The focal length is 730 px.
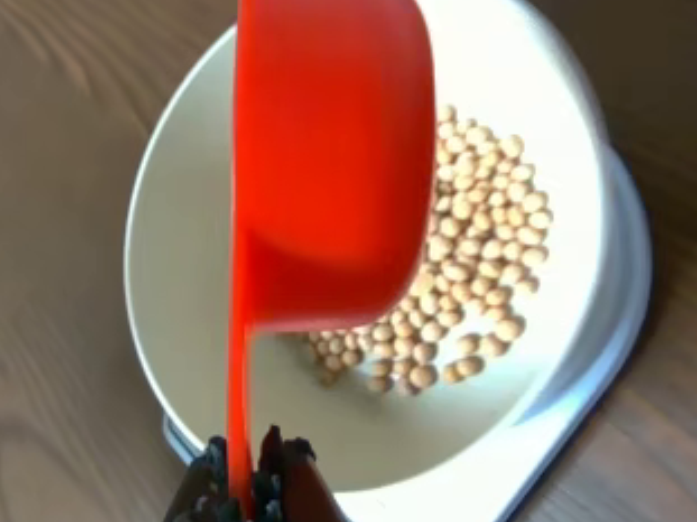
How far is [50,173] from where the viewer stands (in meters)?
0.456

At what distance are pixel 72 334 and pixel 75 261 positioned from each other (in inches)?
1.80

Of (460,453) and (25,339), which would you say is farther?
(25,339)

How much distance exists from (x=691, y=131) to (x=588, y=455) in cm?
12.0

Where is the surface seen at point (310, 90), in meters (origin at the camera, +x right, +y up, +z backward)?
(-0.005, 0.022, -0.096)

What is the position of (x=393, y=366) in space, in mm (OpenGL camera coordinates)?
(15, -38, -273)

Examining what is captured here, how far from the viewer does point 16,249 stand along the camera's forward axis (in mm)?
461

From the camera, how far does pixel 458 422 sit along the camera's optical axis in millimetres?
240

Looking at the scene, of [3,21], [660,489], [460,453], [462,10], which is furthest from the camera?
[3,21]

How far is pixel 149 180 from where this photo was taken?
0.885 ft

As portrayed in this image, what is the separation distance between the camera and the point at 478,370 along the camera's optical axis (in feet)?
0.841

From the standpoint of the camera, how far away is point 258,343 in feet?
0.955

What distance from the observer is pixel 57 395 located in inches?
16.35

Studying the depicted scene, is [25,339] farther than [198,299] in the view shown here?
Yes

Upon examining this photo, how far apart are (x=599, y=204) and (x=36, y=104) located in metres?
0.415

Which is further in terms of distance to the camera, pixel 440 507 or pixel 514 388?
pixel 440 507

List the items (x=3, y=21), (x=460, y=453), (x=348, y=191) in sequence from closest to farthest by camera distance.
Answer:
1. (x=348, y=191)
2. (x=460, y=453)
3. (x=3, y=21)

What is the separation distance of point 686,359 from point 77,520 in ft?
1.029

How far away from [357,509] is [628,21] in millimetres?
215

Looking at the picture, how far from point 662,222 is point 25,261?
36.7 centimetres

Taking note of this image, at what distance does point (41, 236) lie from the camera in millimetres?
449

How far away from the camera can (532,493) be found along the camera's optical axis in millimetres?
281

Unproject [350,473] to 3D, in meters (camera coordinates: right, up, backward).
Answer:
(0.000, -0.064, -0.222)
